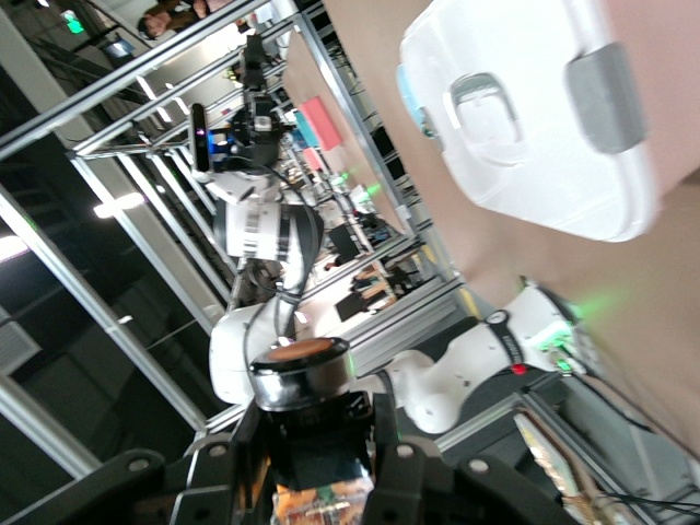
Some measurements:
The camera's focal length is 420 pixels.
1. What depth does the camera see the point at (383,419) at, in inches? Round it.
About 5 inches
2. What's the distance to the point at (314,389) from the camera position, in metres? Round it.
About 0.14 metres
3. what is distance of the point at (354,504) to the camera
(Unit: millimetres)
About 137 millimetres
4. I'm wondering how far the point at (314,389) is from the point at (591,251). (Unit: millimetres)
About 666 millimetres
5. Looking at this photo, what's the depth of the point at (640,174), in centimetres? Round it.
About 28 centimetres
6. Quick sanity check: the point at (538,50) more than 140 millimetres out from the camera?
Yep
